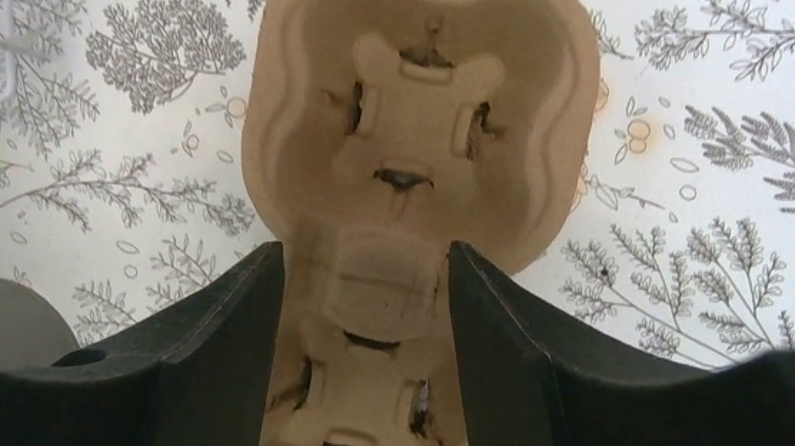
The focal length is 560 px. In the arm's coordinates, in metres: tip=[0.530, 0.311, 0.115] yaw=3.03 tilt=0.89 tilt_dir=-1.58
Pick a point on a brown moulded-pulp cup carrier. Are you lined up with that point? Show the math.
Brown moulded-pulp cup carrier: at (423, 86)
Spot straight below the gripper: (376, 247)
Offset right in the picture ≈ 0.013 m
Offset up in the picture ≈ 0.057 m
Picture right, in the arm's axes = (cos(yaw), sin(yaw)) = (cos(3.03), sin(3.03)) = (-0.994, 0.111)
Picture up, in the arm's axes = (-sin(yaw), cos(yaw)) = (-0.111, -0.994)
Move = offset right × picture right + offset up × picture up = 0.013 × (-0.994, 0.111) + 0.057 × (-0.111, -0.994) = (-0.019, -0.055) m
Target = tip + move = (0.530, 0.311) + (-0.019, -0.055) = (0.511, 0.256) m
Distance to move = √((-0.019)² + (-0.055)²) = 0.058 m
Lined up (within 0.02 m)? 0.058 ≥ 0.02, so no
